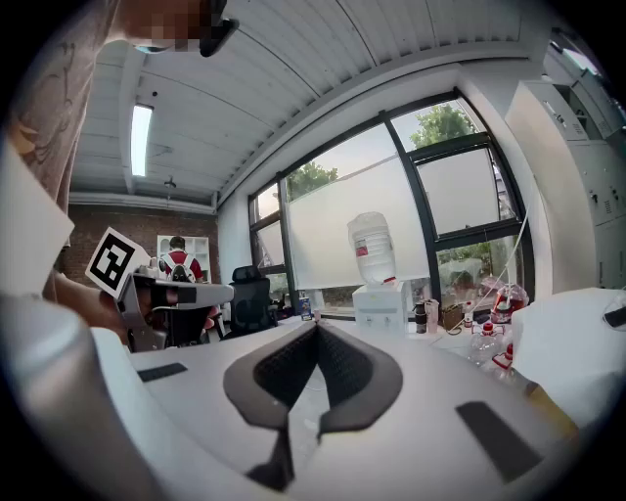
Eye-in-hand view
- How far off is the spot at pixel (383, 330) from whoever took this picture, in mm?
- About 802 millimeters
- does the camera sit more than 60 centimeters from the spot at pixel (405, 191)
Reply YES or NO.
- YES
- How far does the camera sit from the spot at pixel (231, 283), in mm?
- About 1584 millimeters
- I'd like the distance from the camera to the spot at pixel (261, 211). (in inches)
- About 99.7 inches
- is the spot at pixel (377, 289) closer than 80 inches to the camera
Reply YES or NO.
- YES
